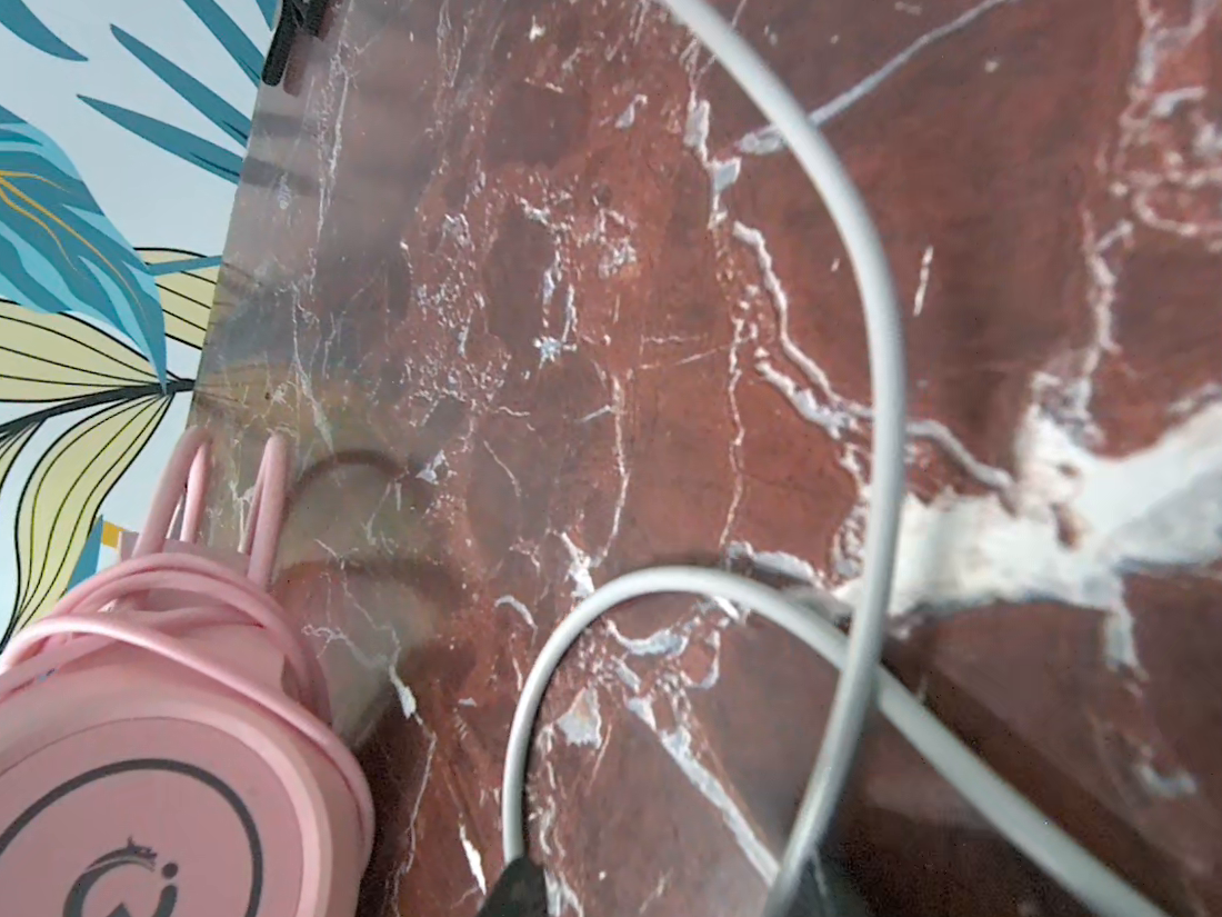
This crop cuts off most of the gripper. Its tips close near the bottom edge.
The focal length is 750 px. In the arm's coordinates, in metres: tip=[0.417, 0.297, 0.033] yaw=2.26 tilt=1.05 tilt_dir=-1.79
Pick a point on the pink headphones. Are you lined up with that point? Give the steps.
Pink headphones: at (77, 910)
Going straight down, the gripper lands at: (758, 869)
Error right in the picture ≈ -0.133 m
Error up in the picture ≈ -0.016 m
Picture right, in the arm's axes = (cos(yaw), sin(yaw)) = (cos(2.26), sin(2.26)) = (-0.636, 0.772)
Picture up, in the arm's axes = (-sin(yaw), cos(yaw)) = (-0.772, -0.636)
Move = error right × picture right + error up × picture up = -0.133 × (-0.636, 0.772) + (-0.016) × (-0.772, -0.636) = (0.097, -0.092) m
Target = tip + move = (0.417, 0.297) + (0.097, -0.092) = (0.514, 0.205) m
Distance to move = √(0.097² + (-0.092)²) = 0.134 m
Lined up (within 0.02 m)? 0.134 ≥ 0.02, so no
